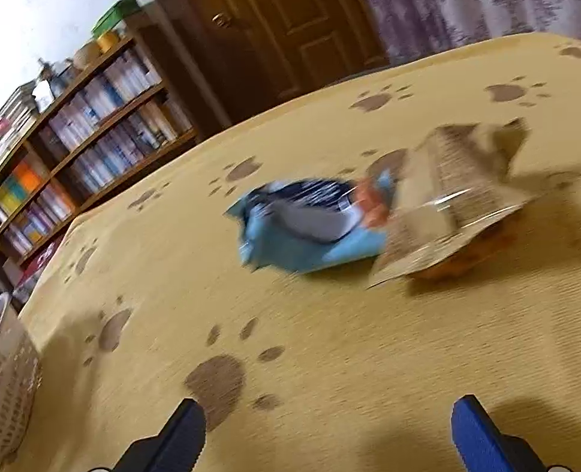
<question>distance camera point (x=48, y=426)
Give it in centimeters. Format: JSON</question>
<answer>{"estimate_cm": 22.2}</answer>
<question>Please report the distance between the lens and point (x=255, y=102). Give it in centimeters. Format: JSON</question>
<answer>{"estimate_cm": 164.7}</answer>
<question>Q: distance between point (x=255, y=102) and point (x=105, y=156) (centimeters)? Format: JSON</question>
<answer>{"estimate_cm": 76.1}</answer>
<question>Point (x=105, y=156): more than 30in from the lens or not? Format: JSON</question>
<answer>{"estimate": true}</answer>
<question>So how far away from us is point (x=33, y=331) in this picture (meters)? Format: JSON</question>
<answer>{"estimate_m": 0.350}</answer>
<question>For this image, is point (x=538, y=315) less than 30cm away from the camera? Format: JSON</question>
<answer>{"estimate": true}</answer>
